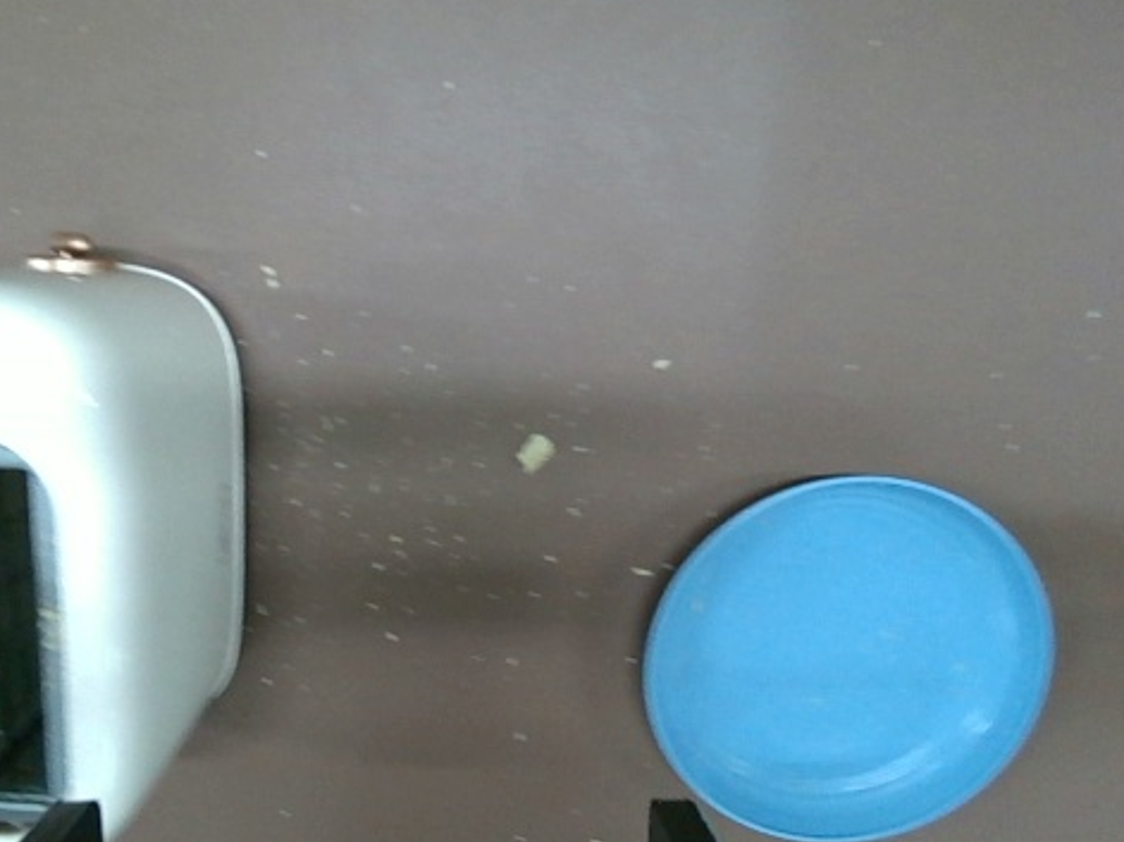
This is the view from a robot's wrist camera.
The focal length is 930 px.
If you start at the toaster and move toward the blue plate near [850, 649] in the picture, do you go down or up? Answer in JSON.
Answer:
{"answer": "down"}
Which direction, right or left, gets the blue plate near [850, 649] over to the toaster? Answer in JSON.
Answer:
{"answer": "left"}
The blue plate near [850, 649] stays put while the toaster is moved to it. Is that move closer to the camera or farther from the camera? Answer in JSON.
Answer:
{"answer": "farther"}
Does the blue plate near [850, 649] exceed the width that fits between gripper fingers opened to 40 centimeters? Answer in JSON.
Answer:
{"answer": false}
